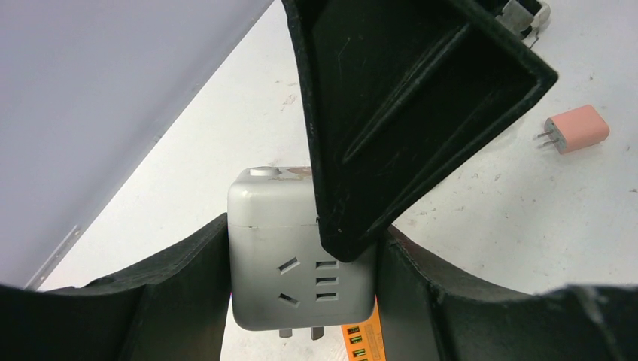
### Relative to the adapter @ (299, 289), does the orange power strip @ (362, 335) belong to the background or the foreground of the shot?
the background

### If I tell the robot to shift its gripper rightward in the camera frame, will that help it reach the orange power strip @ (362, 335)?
yes

